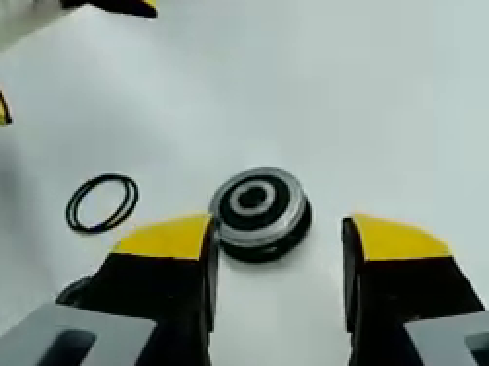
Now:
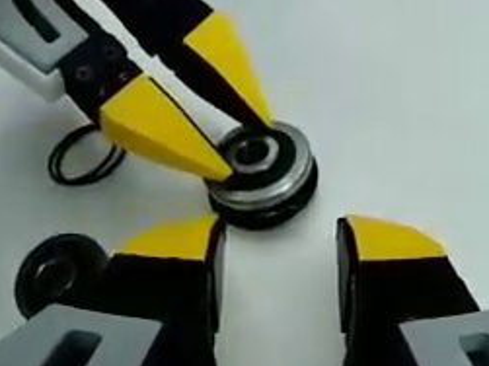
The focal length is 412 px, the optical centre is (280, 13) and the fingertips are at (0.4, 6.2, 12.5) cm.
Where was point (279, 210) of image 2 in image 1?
[277, 246]
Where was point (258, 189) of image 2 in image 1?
[257, 229]
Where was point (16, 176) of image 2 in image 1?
[35, 226]
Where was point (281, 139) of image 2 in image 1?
[277, 184]
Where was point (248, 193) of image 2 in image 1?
[248, 232]
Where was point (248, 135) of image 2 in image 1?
[247, 180]
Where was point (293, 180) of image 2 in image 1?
[289, 219]
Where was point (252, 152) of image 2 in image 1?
[251, 197]
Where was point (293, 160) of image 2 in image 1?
[288, 202]
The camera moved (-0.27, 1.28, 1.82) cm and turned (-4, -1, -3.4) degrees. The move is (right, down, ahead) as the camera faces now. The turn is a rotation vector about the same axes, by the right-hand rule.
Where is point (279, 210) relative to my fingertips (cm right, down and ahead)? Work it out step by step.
In image 1: (277, 246)
Lens distortion: too large to triangulate
Estimated depth ≈ 13.0 cm
Right of the camera ≈ 0.0 cm
Down from the camera ≈ 6.8 cm
Offset = (right, down, depth) - fingertips = (0.0, 6.8, 13.0) - (0.4, 6.2, 12.5) = (-0.4, 0.6, 0.5) cm
Is that point where the fingertips would close? yes
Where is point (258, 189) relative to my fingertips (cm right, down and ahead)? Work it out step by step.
In image 1: (257, 229)
Lens distortion: too large to triangulate
Estimated depth ≈ 13.1 cm
Right of the camera ≈ -0.8 cm
Down from the camera ≈ 6.0 cm
Offset = (right, down, depth) - fingertips = (-0.8, 6.0, 13.1) - (0.4, 6.2, 12.5) = (-1.2, -0.2, 0.6) cm
Is that point where the fingertips would close? maybe
